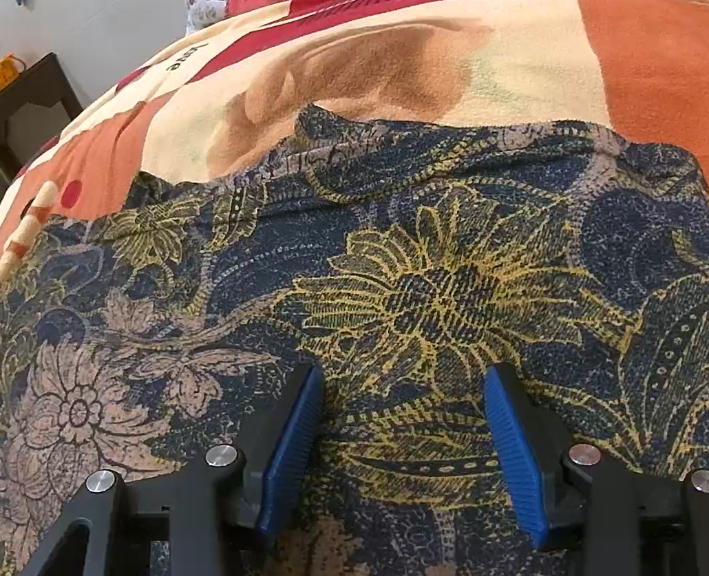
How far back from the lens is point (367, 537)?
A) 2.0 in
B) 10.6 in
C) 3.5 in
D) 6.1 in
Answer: C) 3.5 in
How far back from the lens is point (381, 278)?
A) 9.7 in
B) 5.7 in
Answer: B) 5.7 in
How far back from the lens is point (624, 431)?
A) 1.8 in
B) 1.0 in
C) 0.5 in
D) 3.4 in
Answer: D) 3.4 in
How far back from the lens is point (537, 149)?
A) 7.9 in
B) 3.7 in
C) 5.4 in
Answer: C) 5.4 in
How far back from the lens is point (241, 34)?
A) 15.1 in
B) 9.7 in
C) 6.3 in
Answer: A) 15.1 in
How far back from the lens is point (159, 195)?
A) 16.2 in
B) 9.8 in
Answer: B) 9.8 in
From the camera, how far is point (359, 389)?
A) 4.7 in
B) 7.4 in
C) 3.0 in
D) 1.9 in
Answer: A) 4.7 in
